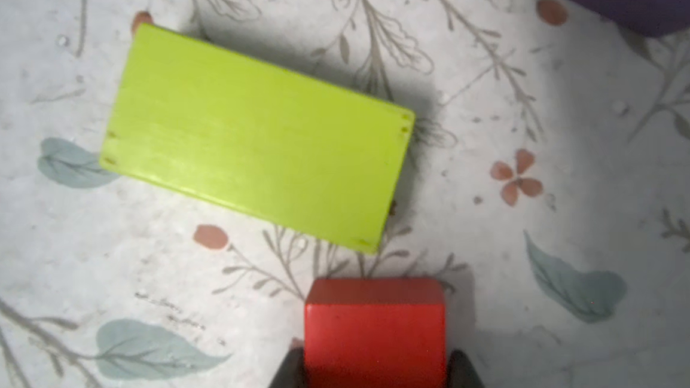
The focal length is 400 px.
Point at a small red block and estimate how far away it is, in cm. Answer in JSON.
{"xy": [376, 323], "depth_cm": 8.4}
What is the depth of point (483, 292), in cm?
9.8
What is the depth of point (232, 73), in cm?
8.2
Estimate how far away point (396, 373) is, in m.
0.08
